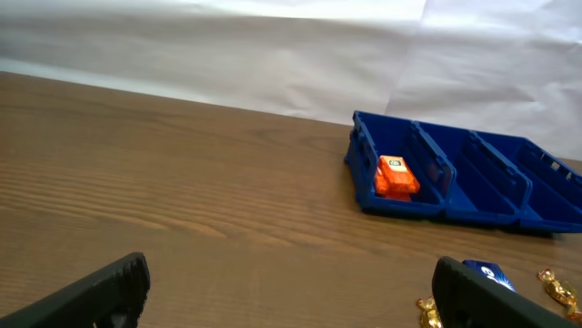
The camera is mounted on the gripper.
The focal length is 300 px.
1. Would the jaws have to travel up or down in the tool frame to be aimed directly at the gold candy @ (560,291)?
Down.
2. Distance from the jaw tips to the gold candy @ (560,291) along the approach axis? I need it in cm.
16.9 centimetres.
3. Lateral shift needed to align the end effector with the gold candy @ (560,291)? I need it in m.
0.285 metres to the right.
